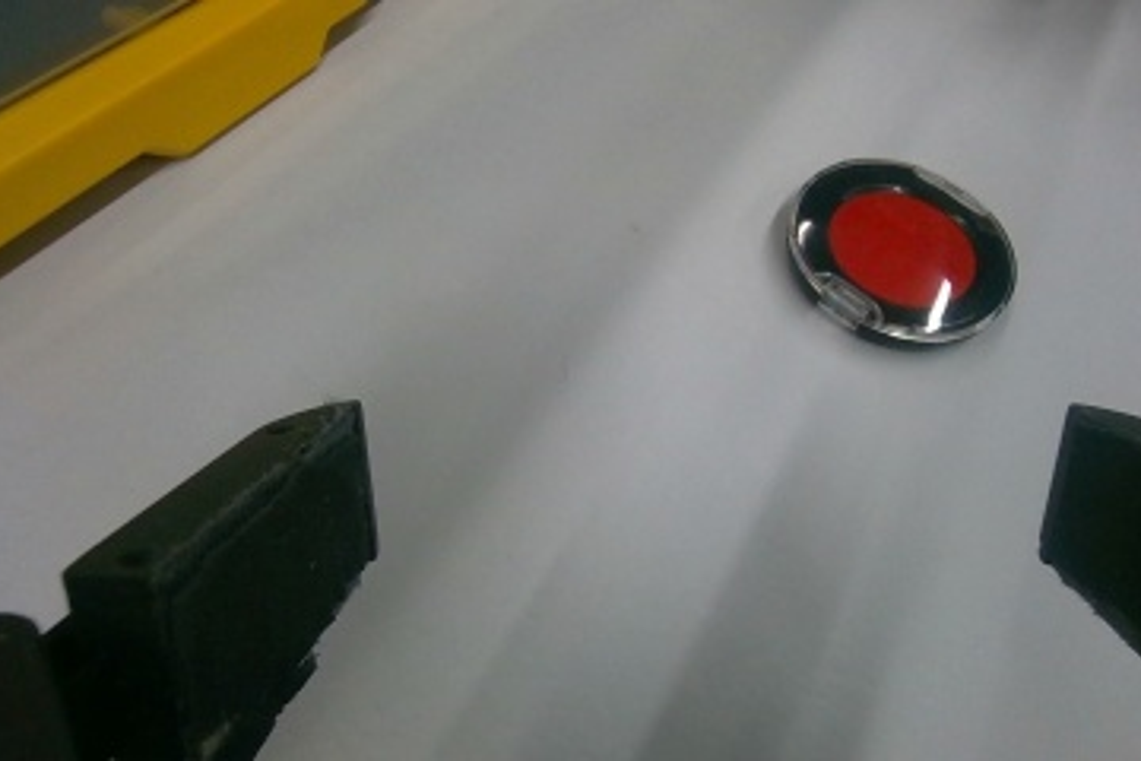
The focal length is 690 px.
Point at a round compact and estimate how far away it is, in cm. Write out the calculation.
Position in the image: (901, 245)
Opposite edges: (793, 253), (1012, 253)
Span in the image = 1012 - 793 = 219 px
Real span ≈ 6.1 cm
Depth = focal length * real span / span in the image = 690 * 6.1 / 219 = 19.2 cm
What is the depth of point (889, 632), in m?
0.141
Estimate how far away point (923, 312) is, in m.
0.174
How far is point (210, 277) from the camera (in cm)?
16.9
